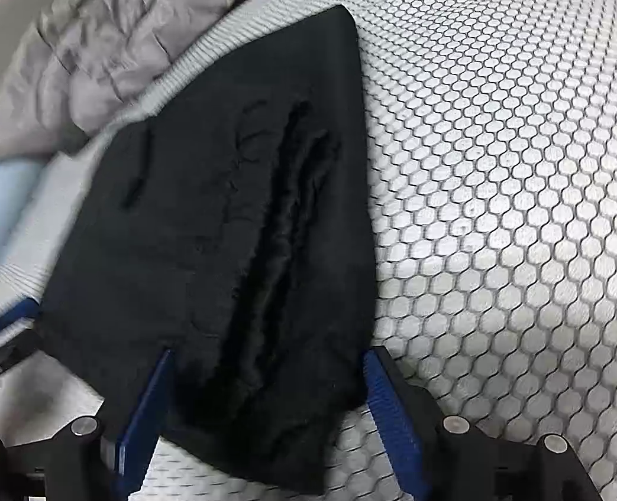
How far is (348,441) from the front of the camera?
0.121 metres

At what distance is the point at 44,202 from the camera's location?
53.7 centimetres

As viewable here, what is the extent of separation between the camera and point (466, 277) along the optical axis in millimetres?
126

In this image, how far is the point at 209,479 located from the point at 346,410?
7.5 cm

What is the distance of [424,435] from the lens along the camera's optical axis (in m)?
0.072

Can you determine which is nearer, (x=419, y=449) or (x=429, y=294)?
(x=419, y=449)

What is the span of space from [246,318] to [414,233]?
0.077 m

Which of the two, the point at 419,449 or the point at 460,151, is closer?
the point at 419,449

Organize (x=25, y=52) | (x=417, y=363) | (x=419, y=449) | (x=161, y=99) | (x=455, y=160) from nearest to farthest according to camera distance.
(x=419, y=449) < (x=417, y=363) < (x=455, y=160) < (x=161, y=99) < (x=25, y=52)

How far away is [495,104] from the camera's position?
0.152 metres

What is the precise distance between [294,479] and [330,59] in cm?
21.8

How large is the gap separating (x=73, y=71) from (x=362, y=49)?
0.628 meters

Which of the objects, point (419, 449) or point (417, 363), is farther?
point (417, 363)

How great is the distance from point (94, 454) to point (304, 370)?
3.35 inches

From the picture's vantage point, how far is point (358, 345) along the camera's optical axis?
0.425ft

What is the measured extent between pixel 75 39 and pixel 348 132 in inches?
28.09

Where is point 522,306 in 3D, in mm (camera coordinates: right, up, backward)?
(75, -19, -111)

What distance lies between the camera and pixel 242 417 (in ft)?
0.437

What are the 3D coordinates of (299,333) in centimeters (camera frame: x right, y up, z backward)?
(-0.3, -3.3, -14.1)

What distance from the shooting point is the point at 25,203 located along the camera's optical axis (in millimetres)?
632

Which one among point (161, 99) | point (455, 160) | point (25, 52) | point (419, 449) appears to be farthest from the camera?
point (25, 52)

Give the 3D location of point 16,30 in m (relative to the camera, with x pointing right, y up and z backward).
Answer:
(-1.133, 0.917, -0.900)

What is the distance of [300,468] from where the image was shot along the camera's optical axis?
118 mm
